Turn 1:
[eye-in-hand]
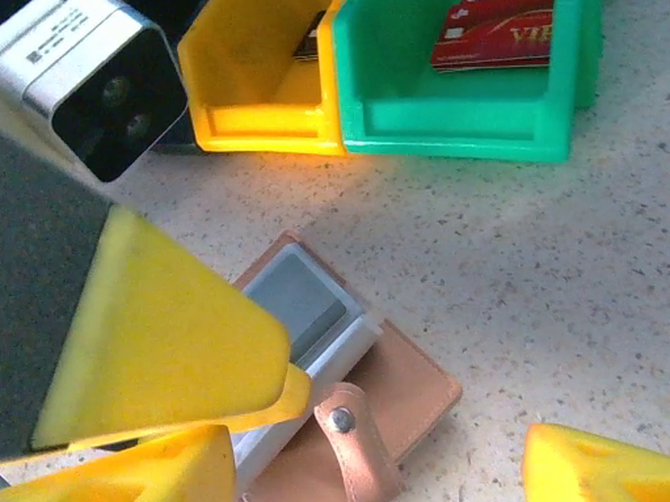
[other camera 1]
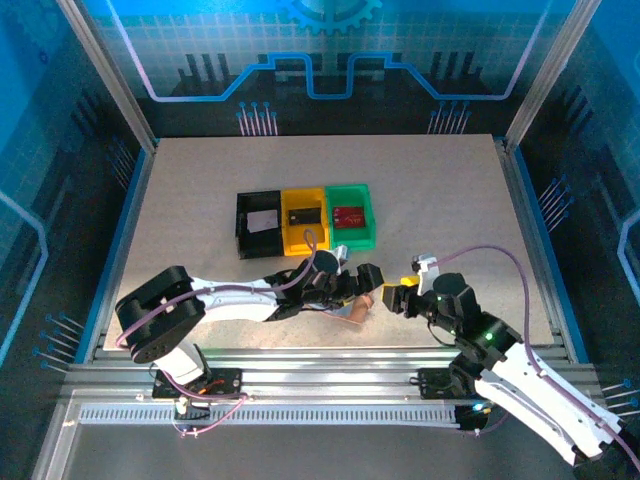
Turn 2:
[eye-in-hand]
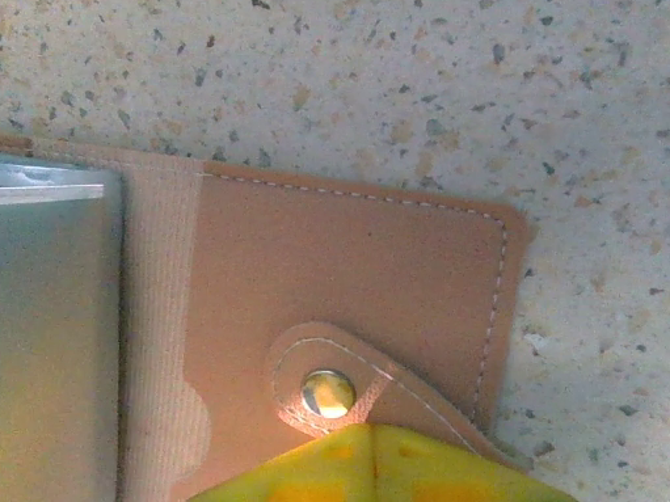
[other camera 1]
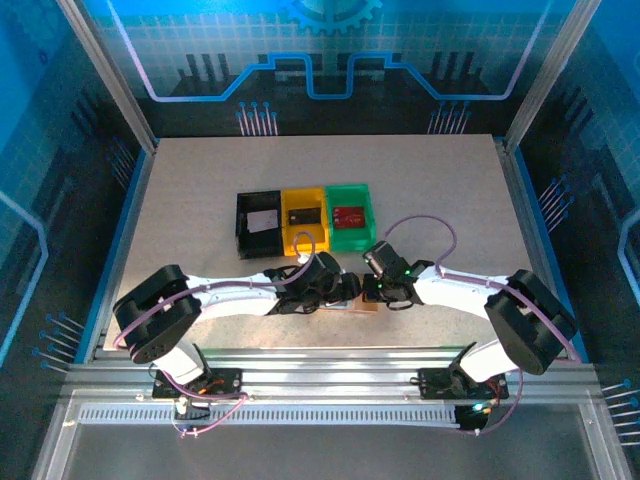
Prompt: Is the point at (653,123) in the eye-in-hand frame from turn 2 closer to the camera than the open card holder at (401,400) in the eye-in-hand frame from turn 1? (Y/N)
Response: Y

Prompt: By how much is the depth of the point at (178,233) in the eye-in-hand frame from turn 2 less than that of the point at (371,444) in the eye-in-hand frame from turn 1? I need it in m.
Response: 0.072

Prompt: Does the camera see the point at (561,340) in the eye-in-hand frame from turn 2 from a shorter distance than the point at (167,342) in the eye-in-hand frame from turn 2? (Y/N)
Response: Y

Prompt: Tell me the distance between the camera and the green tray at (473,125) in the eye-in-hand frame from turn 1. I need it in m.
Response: 0.242

